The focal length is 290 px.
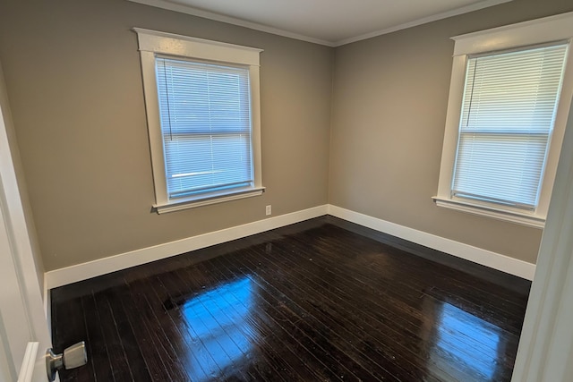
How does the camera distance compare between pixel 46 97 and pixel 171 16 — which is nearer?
pixel 46 97

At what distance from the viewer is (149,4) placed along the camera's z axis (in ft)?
8.50

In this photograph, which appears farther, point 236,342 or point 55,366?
point 236,342

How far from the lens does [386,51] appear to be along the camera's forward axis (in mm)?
3459

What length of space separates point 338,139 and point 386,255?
182 cm

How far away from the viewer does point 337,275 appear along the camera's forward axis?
279 centimetres

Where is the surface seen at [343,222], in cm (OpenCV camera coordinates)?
(83, 46, 425)

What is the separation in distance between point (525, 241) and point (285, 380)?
252 cm

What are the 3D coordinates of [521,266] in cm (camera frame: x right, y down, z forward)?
(221, 71, 274)

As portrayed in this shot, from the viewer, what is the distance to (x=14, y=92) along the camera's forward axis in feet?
7.10

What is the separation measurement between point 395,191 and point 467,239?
94 cm

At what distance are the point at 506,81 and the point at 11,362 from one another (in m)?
3.46

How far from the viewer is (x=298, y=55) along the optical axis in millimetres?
3732

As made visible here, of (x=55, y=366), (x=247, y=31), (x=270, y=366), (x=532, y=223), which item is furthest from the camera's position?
(x=247, y=31)

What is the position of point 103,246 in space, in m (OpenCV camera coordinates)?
(-1.72, 0.52, 2.74)

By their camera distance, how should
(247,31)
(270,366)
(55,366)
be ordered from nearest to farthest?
(55,366)
(270,366)
(247,31)

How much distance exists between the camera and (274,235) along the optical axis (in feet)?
12.4

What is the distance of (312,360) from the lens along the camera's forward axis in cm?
179

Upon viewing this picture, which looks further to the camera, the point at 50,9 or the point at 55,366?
the point at 50,9

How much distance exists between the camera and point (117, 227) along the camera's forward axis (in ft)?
9.14

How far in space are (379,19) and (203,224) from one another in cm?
293

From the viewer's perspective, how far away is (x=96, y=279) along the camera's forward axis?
2678mm

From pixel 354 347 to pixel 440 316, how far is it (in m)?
0.79
